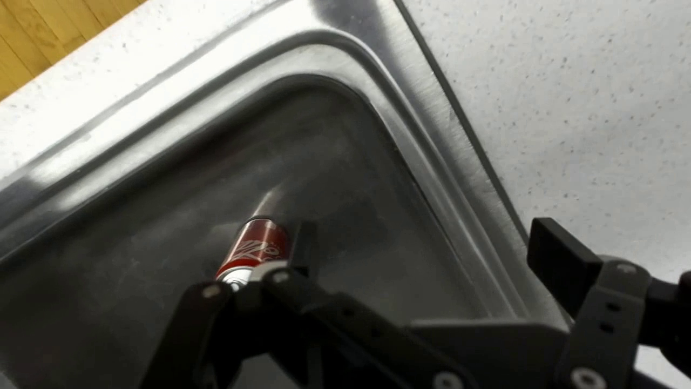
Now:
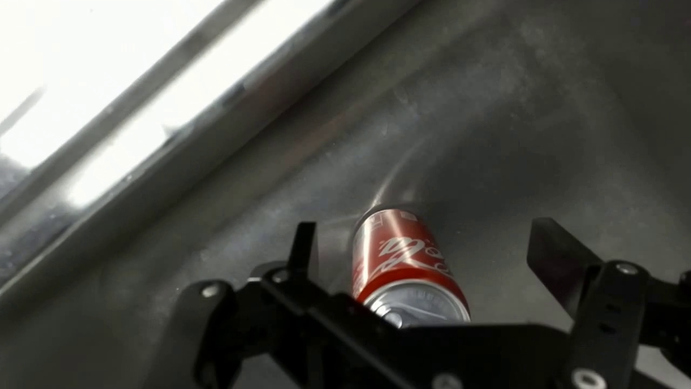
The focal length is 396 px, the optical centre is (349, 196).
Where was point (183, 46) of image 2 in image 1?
[114, 157]
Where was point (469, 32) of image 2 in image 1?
[313, 116]
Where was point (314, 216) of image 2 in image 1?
[212, 219]
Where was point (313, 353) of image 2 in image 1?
on the gripper
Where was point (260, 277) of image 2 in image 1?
on the gripper
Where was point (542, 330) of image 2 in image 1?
on the gripper
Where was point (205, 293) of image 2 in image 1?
on the gripper
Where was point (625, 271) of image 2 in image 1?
on the gripper
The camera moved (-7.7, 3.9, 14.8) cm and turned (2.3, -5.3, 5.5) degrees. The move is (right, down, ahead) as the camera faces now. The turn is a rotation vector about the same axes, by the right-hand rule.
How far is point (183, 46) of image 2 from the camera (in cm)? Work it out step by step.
Match in image 1: (114, 157)
Lens distortion: small
Without the rotation = (114, 157) rotated by (-2.3, 5.3, -5.5) degrees = (160, 194)
Parallax in y = 194 − 46 = 148 px
Pixels from centre = 194 − 196 = -2 px
Depth = (focal length × move down − pixels from centre × move ahead) ÷ parallax = (396 × 3.9 − (-2) × 14.8) ÷ 148 = (1544.4 − (-29.6)) ÷ 148 = 1574 ÷ 148 = 10.6 cm
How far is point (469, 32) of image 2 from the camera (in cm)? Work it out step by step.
Match in image 1: (313, 116)
Lens distortion: small
Without the rotation = (313, 116) rotated by (-2.3, 5.3, -5.5) degrees = (343, 135)
Parallax in x = 343 − 469 = -126 px
Pixels from centre = 343 − 349 = -6 px
Depth = (focal length × move right − pixels from centre × move ahead) ÷ parallax = (396 × (-7.7) − (-6) × 14.8) ÷ (-126) = (-3049.2 − (-88.8)) ÷ (-126) = -2960.4 ÷ (-126) = 23.5 cm
